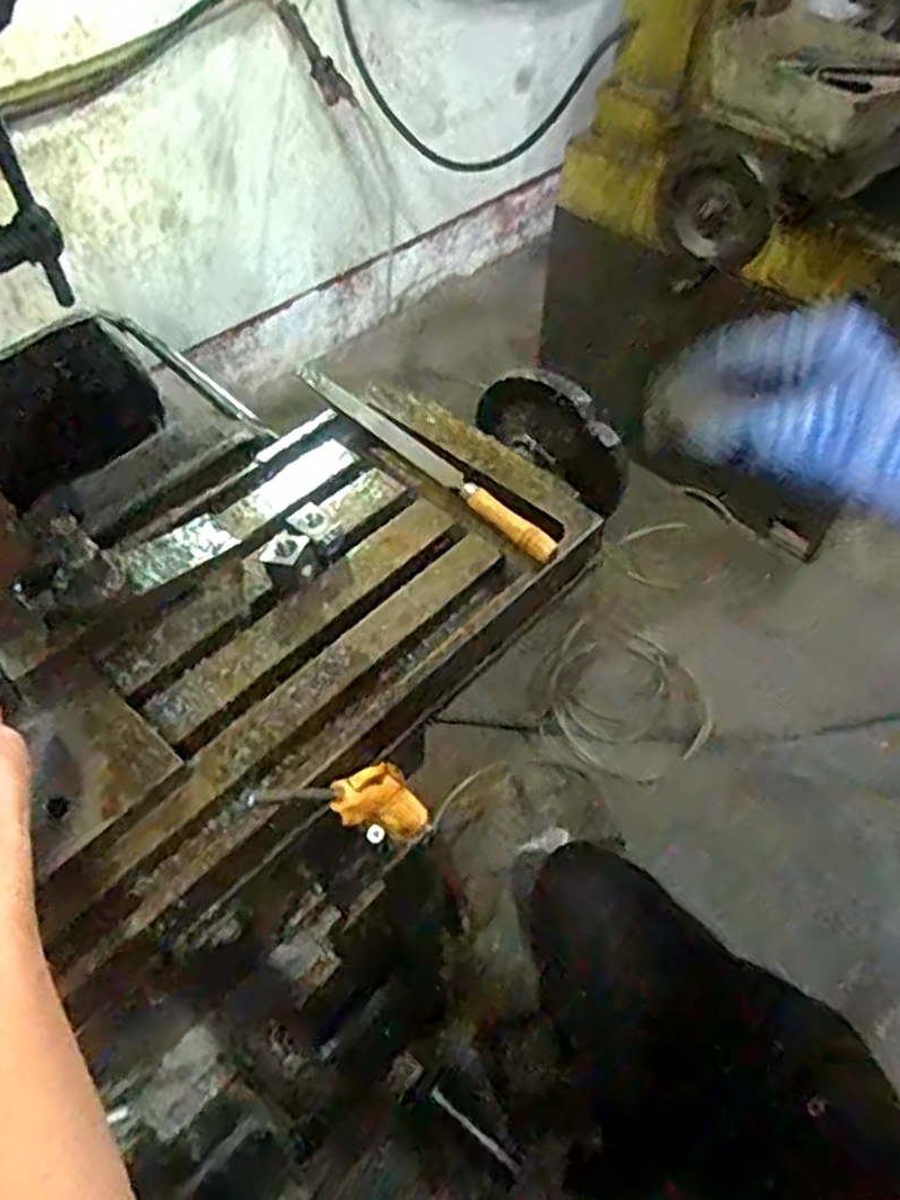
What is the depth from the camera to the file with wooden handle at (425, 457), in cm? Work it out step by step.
Edge pixels: (301, 372), (553, 556)
Real size across the view ≈ 24.1 cm
Size in the image = √((553 − 301)² + (556 − 372)²) = 312 px
Focal length ≈ 850 px
Distance = focal length × real size / size in the image = 850 × 24.1 / 312 = 65.7 cm
